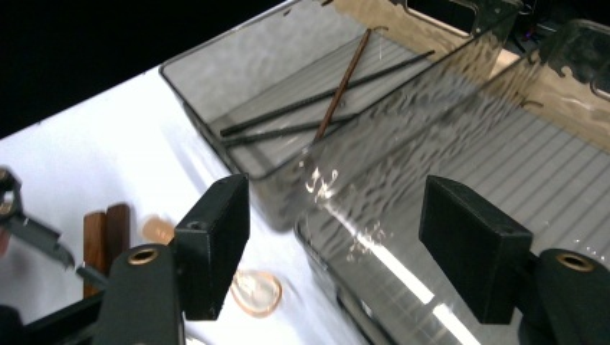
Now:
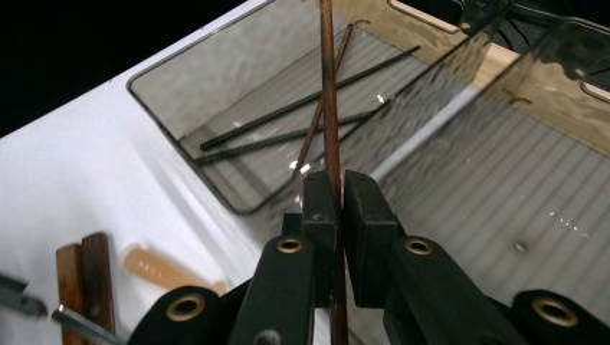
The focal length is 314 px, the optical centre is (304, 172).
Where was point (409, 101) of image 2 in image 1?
[416, 93]
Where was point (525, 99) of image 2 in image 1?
[536, 102]
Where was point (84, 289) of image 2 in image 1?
[105, 251]
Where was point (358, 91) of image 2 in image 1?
[372, 89]
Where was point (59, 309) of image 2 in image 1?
[82, 266]
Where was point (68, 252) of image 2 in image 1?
[94, 218]
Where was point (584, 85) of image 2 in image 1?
[595, 88]
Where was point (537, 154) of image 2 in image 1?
[544, 154]
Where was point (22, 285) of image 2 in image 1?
[56, 234]
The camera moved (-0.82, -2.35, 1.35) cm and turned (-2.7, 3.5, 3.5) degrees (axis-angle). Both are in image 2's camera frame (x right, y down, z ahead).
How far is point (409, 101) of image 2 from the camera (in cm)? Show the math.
In image 1: (416, 93)
Lens distortion: small
With the camera's turn undone = (416, 93) rotated by (2.7, -3.5, -3.5) degrees = (391, 73)
Disparity in y = 73 − 101 = -28 px
Pixels from centre = 73 − 172 = -99 px
Depth = (focal length × move down − pixels from centre × move ahead) / disparity = (314 × (-2.35) − (-99) × 1.35) / (-28) = (-737.9 − (-133.65)) / (-28) = -604.25 / (-28) = 21.6 cm
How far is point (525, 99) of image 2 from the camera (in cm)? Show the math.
In image 1: (536, 102)
Lens distortion: small
With the camera's turn undone = (536, 102) rotated by (2.7, -3.5, -3.5) degrees = (505, 76)
Disparity in y = 76 − 99 = -23 px
Pixels from centre = 76 − 172 = -96 px
Depth = (focal length × move down − pixels from centre × move ahead) / disparity = (314 × (-2.35) − (-96) × 1.35) / (-23) = (-737.9 − (-129.6)) / (-23) = -608.3 / (-23) = 26.4 cm
